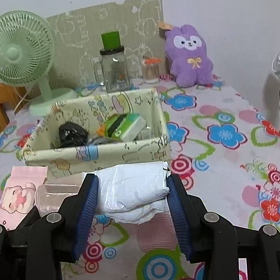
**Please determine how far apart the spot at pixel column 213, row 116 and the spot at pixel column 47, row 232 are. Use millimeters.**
427 mm

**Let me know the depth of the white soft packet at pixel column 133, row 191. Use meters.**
0.115 m

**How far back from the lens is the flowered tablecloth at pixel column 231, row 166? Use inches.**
12.0 in

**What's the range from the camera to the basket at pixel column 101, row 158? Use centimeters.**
23.7 cm

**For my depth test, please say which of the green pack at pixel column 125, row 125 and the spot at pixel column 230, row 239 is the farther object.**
the green pack at pixel column 125, row 125

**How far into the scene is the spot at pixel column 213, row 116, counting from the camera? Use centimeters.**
43.3 cm

